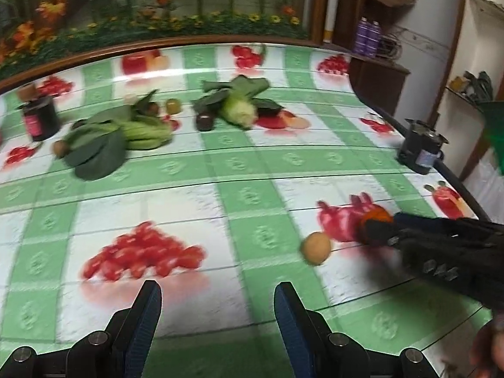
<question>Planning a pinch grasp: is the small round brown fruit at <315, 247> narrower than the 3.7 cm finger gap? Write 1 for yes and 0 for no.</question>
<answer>1</answer>
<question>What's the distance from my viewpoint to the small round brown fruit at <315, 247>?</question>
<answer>The small round brown fruit at <315, 247> lies at roughly 18.8 cm from the camera.</answer>
